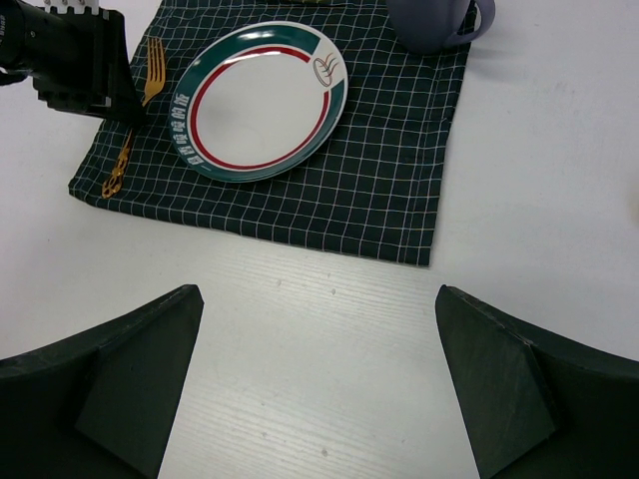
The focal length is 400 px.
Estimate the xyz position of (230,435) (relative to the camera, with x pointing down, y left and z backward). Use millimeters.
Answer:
(171, 74, -337)

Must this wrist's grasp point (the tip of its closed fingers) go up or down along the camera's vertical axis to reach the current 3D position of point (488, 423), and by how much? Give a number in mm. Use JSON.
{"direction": "down", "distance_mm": 27}

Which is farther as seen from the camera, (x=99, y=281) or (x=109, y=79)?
(x=99, y=281)

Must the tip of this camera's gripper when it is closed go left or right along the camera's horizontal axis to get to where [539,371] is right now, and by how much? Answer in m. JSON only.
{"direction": "right", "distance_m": 0.044}

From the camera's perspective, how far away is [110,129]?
47.2 centimetres

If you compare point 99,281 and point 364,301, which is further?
point 99,281

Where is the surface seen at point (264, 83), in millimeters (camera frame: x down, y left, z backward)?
(-172, 58, -436)

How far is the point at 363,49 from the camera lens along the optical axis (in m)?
0.421

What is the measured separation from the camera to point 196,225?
402 millimetres

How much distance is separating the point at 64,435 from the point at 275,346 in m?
0.286

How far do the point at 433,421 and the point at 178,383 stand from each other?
24.3 cm

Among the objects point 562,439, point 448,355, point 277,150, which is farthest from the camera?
point 277,150

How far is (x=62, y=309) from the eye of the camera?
416mm

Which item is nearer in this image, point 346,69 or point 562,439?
point 562,439

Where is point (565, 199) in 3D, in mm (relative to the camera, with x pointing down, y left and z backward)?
(-33, -211, -329)

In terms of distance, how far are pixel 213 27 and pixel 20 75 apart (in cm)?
23.5

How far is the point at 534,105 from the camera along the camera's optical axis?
361mm

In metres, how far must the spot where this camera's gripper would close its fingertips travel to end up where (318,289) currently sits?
0.210

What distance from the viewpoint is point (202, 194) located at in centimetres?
41.0

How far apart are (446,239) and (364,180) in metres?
0.094

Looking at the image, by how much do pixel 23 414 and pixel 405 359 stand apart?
0.295 meters

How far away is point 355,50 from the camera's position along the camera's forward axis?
16.63 inches

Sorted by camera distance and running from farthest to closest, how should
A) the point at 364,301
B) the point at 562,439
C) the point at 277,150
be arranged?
1. the point at 277,150
2. the point at 364,301
3. the point at 562,439

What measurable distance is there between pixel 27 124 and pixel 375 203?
0.481 meters

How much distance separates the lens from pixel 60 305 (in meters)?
0.419

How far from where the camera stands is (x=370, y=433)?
31.2cm

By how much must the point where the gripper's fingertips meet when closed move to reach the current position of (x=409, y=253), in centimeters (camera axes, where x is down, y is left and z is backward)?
(-0.7, -8.1, -19.2)
